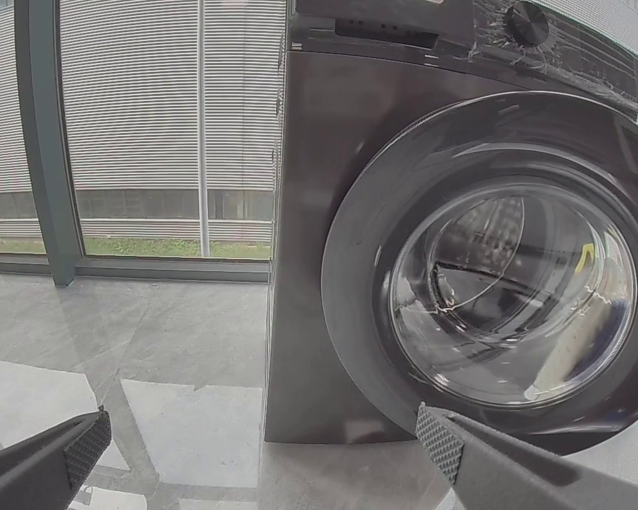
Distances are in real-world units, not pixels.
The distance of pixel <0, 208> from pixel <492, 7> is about 166 cm.
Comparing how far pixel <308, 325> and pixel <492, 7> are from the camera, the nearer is pixel <492, 7>.
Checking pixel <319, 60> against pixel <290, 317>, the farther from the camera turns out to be pixel <290, 317>.
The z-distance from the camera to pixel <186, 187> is 110 cm.
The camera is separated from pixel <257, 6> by 88 cm.
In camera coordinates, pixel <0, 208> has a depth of 96 cm.
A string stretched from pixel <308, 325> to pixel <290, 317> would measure 3 cm.
